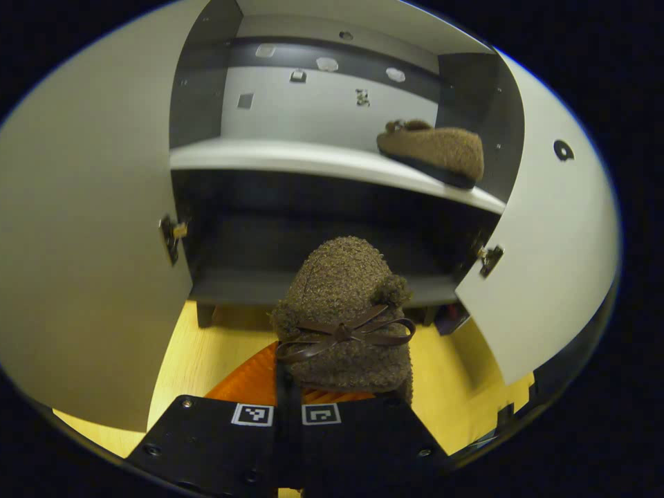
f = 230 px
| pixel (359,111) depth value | 0.41 m |
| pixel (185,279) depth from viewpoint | 0.24 m |
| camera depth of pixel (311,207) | 0.53 m |
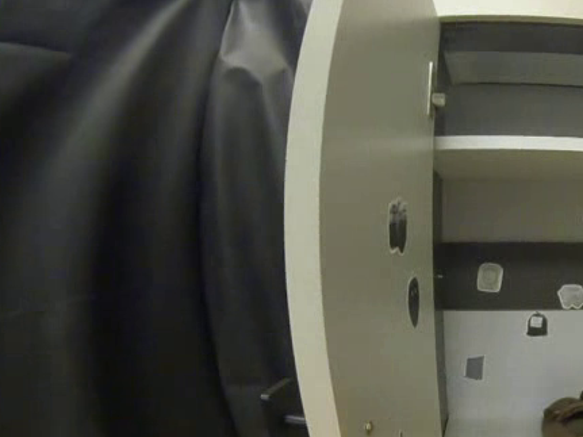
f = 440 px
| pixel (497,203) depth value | 0.62 m |
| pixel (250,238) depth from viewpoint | 0.79 m |
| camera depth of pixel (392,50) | 0.25 m |
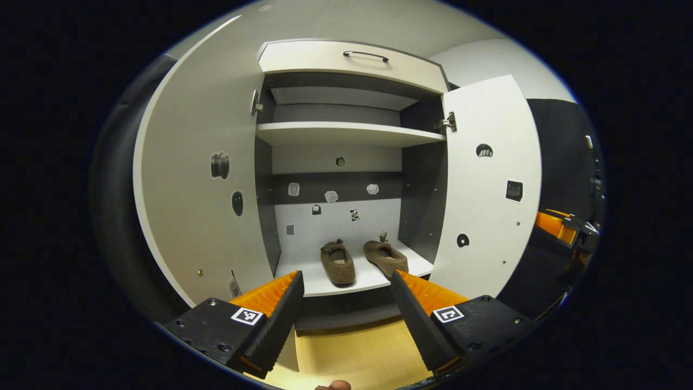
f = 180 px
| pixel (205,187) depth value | 0.13 m |
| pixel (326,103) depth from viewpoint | 0.56 m |
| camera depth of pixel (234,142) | 0.20 m |
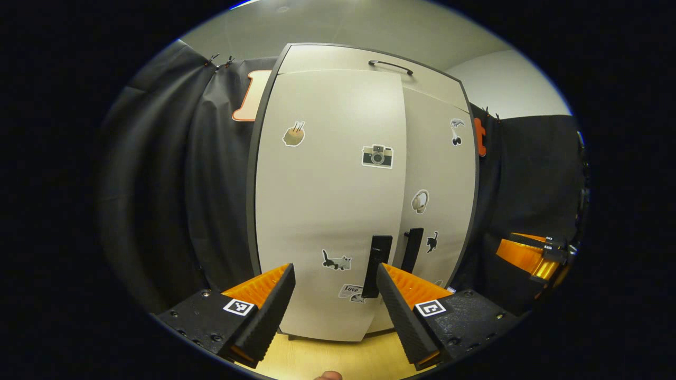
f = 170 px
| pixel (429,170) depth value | 0.30 m |
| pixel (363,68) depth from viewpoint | 0.29 m |
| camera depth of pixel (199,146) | 0.48 m |
